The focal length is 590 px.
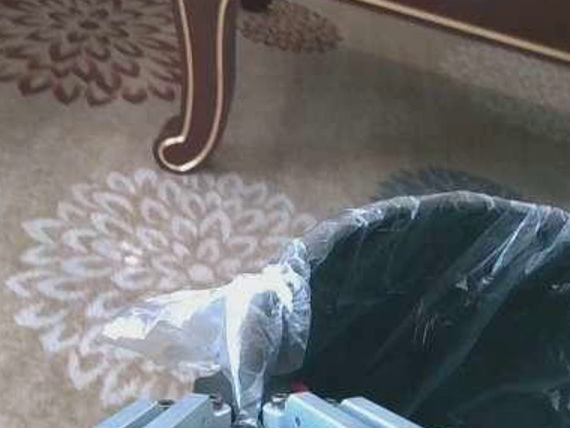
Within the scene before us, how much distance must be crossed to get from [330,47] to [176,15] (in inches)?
27.30

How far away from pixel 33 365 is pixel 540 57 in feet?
2.184

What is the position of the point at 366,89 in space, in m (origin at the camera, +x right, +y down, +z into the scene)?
(0.165, -0.256, 1.273)

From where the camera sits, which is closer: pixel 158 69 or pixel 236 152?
pixel 236 152

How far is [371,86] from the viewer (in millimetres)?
1290

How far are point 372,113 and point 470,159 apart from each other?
0.202 metres

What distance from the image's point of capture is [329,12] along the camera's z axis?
5.071 feet

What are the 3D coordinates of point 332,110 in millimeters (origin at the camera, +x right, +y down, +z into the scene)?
(87, -196, 1165)

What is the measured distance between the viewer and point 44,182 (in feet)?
2.580

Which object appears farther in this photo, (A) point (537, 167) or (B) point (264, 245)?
(A) point (537, 167)

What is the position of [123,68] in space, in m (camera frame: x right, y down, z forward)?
(-0.296, -0.267, 1.074)

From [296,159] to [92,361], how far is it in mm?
517

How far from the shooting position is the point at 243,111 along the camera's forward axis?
1.072 m

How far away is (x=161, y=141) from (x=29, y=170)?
192 mm

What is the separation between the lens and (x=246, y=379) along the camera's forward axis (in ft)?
0.556

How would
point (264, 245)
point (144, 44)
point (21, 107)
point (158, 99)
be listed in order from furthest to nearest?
point (144, 44) > point (158, 99) > point (21, 107) > point (264, 245)

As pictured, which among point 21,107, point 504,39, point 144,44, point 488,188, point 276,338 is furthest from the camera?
point 144,44

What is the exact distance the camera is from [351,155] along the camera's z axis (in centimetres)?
105.9

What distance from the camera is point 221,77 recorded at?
2.597 ft

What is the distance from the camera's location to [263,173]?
3.098ft

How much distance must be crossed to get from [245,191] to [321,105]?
0.342m

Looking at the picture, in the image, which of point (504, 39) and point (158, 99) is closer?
point (504, 39)

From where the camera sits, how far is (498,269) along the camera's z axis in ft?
0.814
